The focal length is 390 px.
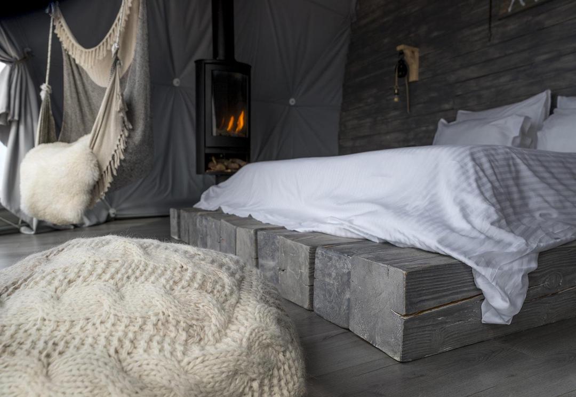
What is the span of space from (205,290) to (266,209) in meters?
1.31

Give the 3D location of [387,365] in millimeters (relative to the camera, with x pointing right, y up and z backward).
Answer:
(236, -395, -929)

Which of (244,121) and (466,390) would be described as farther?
(244,121)

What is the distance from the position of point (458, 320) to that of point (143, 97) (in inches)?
72.3

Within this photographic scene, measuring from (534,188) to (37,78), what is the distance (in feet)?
11.1

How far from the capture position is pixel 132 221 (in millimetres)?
3594

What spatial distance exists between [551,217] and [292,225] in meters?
0.90

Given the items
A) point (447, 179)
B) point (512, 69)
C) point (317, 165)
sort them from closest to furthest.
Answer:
point (447, 179) → point (317, 165) → point (512, 69)

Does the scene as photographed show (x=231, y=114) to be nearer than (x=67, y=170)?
No

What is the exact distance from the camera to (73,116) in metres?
2.41

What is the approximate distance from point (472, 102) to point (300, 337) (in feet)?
9.19

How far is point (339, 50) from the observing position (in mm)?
4652

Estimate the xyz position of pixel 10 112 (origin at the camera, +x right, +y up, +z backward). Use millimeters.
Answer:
(-1981, 617, -2799)

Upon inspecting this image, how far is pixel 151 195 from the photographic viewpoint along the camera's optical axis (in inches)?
153

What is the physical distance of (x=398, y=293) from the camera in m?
0.92

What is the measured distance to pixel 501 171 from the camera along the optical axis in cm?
124

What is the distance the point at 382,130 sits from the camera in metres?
4.07

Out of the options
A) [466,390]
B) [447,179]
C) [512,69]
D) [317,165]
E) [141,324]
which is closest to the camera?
[141,324]

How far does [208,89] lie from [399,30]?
1.98m

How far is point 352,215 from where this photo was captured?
1.42 m

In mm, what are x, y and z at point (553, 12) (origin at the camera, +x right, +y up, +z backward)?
(1765, 1236, -2604)

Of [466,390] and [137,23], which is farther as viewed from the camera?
[137,23]

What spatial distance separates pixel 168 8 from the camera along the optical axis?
374cm
